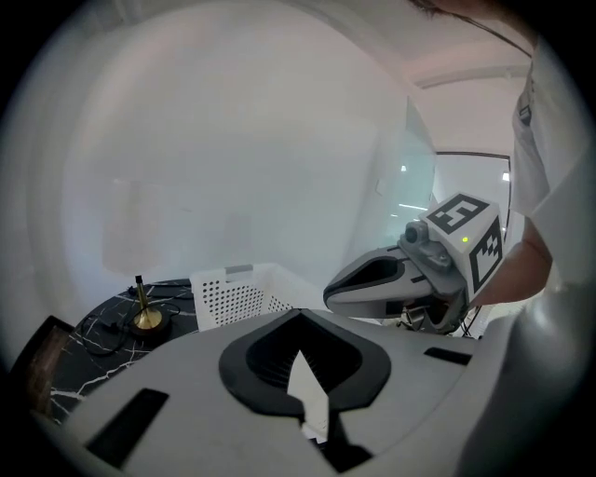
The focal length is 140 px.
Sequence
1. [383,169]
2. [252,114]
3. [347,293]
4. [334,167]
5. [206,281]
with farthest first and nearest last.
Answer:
1. [383,169]
2. [334,167]
3. [252,114]
4. [206,281]
5. [347,293]

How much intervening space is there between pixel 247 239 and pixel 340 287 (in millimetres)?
540

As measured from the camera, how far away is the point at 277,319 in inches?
3.50

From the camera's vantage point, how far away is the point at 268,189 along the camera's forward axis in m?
0.588

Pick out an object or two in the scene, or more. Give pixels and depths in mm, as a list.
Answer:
- basket (234, 291): 336 mm

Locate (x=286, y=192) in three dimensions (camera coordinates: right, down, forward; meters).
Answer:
(-0.057, -0.217, 0.626)

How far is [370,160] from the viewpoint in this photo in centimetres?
77.3

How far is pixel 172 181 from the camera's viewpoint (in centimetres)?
41.1

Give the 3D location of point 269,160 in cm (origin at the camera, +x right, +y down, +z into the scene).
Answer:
(-12.5, -34.0, 55.2)

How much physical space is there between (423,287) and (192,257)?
70.4 cm

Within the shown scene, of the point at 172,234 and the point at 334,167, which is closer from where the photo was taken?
the point at 172,234

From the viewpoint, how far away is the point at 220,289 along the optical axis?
30.1 centimetres

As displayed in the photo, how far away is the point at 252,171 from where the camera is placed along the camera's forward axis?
0.538 metres

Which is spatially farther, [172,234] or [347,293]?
[172,234]

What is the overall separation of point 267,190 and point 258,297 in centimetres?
43.4

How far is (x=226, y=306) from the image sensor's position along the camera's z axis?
327 millimetres

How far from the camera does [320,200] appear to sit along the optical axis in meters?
0.716

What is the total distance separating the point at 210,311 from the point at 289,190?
0.555 m
